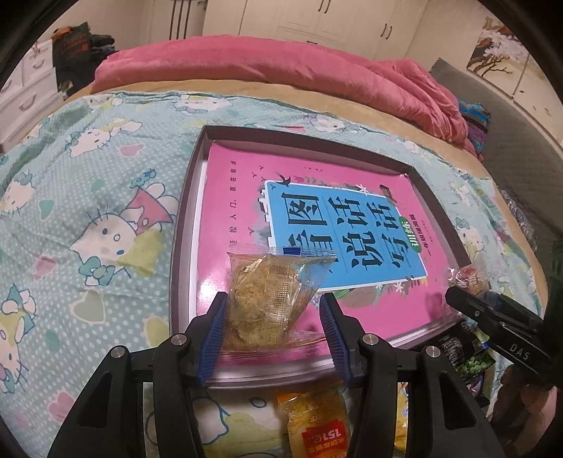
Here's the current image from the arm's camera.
the dark-rimmed tray located at [183, 229] distance from viewpoint (mm) = 137
sensor-to-pink quilt located at [282, 67] distance (mm) = 403
distance from pixel [228, 398] to the pink book located at [243, 197] (mm) = 158
pixel [297, 65] camera distance (mm) = 415
which nearer the pink book located at [243, 197] vs the yellow packet located at [317, 423] = yellow packet
the yellow packet located at [317, 423] to the pink quilt located at [282, 67] straight line (mm) = 611
